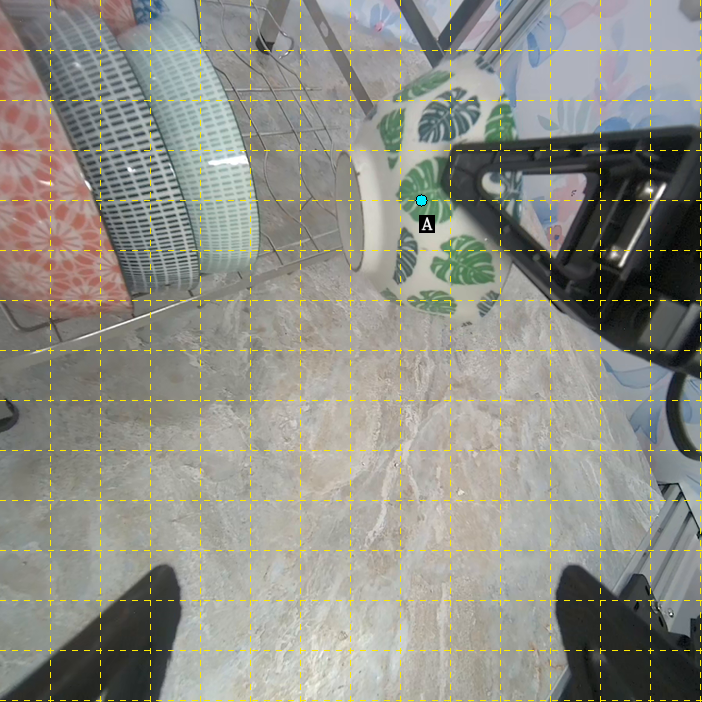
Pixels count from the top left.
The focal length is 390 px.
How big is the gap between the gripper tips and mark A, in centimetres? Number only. 13.1
